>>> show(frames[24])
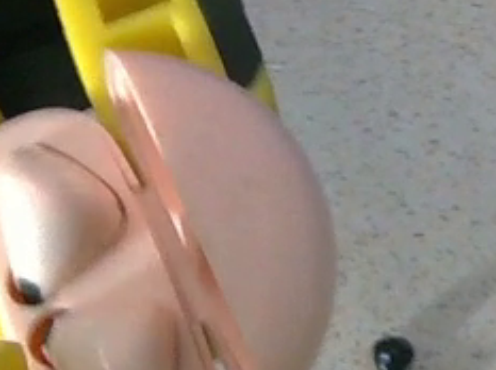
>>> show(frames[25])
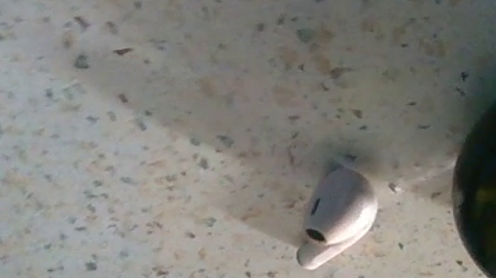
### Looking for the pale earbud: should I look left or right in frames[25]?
right

